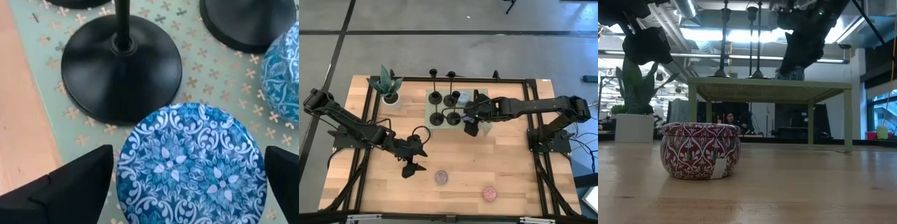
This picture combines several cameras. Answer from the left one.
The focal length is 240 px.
you're the gripper. is the blue patterned tin near (189,167) less than 30 mm from your fingertips? True or false?
True.
